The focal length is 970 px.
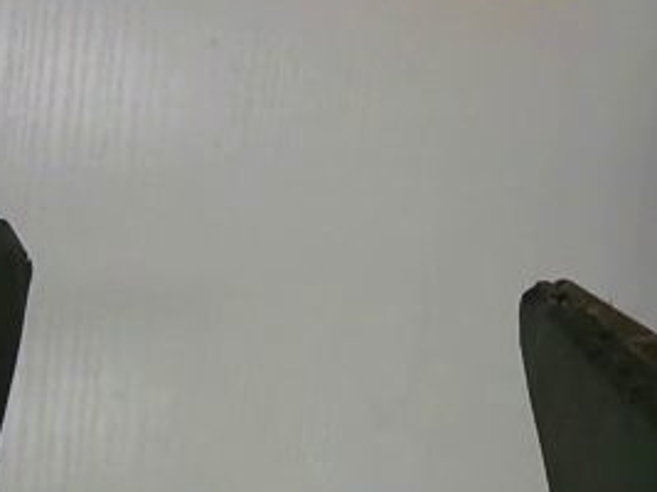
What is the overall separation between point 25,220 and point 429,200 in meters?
0.183

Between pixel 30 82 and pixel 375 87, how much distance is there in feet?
0.479

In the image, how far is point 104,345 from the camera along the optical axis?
11.47 inches

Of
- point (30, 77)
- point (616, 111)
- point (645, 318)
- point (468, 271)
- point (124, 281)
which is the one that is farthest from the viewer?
point (645, 318)

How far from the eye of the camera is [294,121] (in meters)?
0.339

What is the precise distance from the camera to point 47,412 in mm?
280

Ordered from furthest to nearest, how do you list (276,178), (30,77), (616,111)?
(616,111) → (276,178) → (30,77)

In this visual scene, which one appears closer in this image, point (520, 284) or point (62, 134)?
point (62, 134)

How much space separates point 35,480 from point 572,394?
19.9cm

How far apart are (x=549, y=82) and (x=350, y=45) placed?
143mm

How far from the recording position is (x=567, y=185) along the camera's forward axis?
48.1 cm

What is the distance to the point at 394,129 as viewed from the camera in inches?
14.93

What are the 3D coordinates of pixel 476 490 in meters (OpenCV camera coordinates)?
(0.067, 0.111, 0.447)

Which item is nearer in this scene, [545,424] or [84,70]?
[545,424]

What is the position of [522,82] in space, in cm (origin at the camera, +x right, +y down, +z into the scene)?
(9.0, -7.6, 44.3)

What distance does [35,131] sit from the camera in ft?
0.875

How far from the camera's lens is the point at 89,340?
28.7 cm

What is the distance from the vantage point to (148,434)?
12.08 inches

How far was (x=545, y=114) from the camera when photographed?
0.460m

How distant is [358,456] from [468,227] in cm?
11.0

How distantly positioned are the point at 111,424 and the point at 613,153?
324 millimetres

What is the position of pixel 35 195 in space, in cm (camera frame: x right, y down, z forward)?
(-8.2, -1.4, 26.9)

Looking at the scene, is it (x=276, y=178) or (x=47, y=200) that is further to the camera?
(x=276, y=178)
